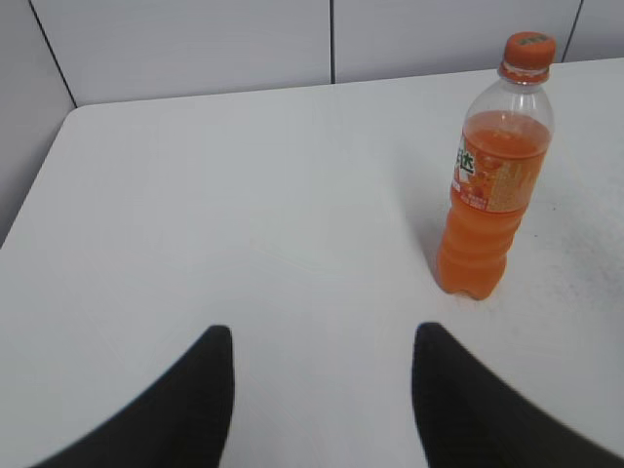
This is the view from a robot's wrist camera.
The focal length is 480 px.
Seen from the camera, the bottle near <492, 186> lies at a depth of 34.8 cm.
